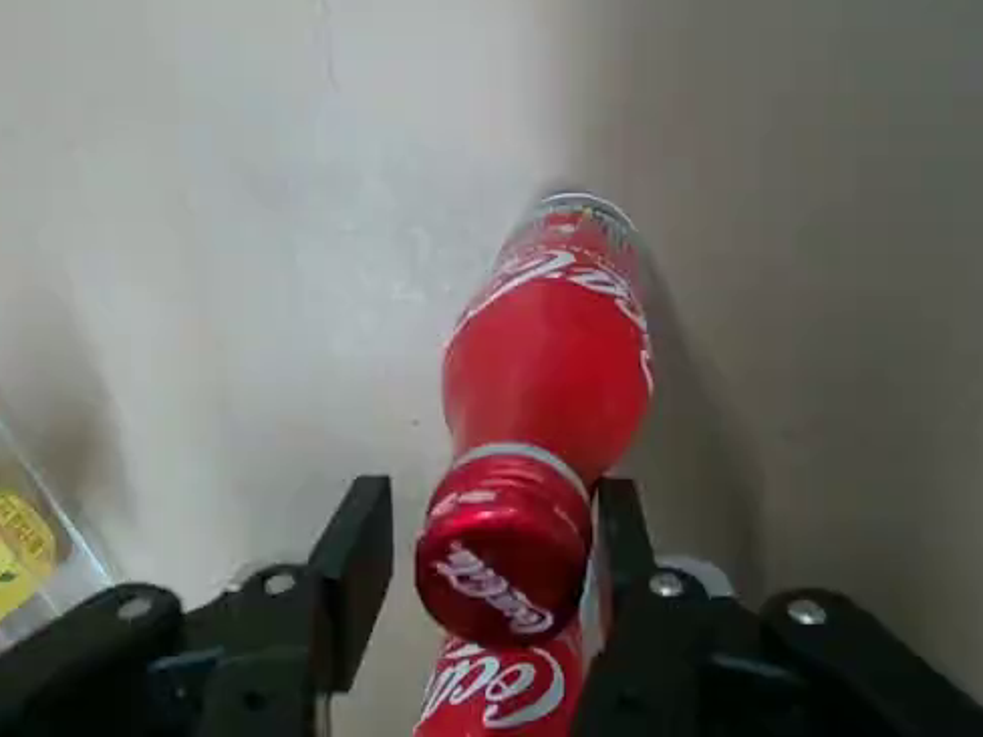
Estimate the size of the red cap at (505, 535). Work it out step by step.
True size: about 3.2 cm
Opposite edges: (485, 645), (522, 445)
Apparent size = sqrt((522 - 485)^2 + (645 - 445)^2) = 203 px
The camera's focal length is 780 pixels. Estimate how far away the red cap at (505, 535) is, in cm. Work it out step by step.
Depth = focal length * true size / apparent size = 780 * 3.2 / 203 = 12.3 cm
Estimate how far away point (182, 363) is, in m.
0.332
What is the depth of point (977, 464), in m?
0.302
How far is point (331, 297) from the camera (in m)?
0.315
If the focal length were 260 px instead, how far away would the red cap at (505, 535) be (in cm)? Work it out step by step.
Depth = focal length * true size / apparent size = 260 * 3.2 / 203 = 4.1 cm
